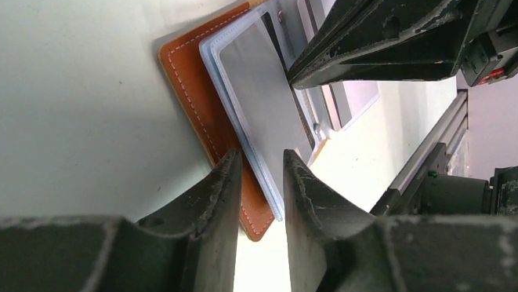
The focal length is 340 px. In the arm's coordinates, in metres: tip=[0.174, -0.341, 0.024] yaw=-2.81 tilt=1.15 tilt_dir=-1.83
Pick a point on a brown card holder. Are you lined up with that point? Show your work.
Brown card holder: at (181, 60)
Going straight down, the gripper lands at: (255, 156)
Error right in the image ≈ -0.032 m
Error up in the image ≈ 0.040 m
Image right, in the arm's axes = (cos(yaw), sin(yaw)) = (cos(-2.81), sin(-2.81)) = (-0.946, -0.326)
Image up, in the arm's axes = (-sin(yaw), cos(yaw)) = (0.326, -0.946)
Move = error right × image right + error up × image up = -0.032 × (-0.946, -0.326) + 0.040 × (0.326, -0.946) = (0.043, -0.027) m
Goal = tip + move = (0.174, -0.341) + (0.043, -0.027) = (0.217, -0.368) m
Length of the move = √(0.043² + (-0.027)²) = 0.051 m
Lined up (within 0.02 m)? 0.051 ≥ 0.02, so no
